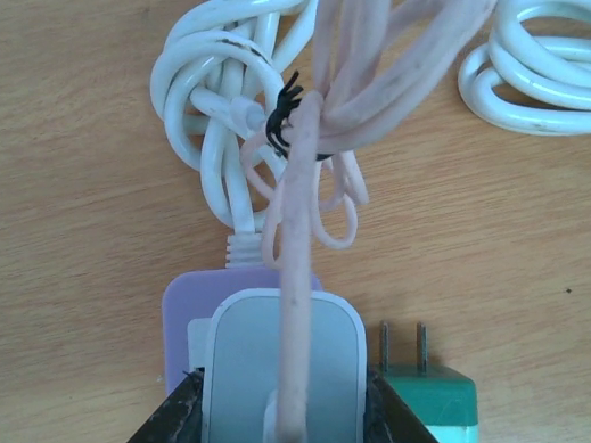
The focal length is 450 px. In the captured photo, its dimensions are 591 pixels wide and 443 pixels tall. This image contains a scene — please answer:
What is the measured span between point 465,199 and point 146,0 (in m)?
0.147

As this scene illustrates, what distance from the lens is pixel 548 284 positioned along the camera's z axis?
0.539ft

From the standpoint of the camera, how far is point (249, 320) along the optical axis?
0.075 metres

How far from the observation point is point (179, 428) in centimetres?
6.3

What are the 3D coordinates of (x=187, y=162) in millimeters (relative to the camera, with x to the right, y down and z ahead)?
(-39, -21, 160)

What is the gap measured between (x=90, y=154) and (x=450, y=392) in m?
0.151

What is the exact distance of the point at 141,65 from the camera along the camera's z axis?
0.175 metres

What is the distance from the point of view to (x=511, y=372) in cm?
15.9

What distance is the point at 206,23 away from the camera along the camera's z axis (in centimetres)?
14.2

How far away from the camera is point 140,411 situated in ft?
0.508

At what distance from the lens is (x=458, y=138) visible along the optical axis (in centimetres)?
17.2

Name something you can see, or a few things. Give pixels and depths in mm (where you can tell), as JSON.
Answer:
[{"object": "pale white plug", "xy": [281, 412], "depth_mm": 71}, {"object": "green adapter", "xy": [432, 407], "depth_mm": 131}, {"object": "pink cable", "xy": [312, 139]}, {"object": "purple power strip", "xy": [181, 316], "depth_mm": 130}]

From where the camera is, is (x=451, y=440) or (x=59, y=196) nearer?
(x=451, y=440)

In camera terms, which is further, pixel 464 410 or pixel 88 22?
pixel 88 22

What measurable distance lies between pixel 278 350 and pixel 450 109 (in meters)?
0.133

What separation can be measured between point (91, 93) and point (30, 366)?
0.346ft

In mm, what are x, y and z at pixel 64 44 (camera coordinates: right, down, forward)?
(-92, -70, 176)

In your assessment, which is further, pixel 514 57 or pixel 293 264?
pixel 514 57
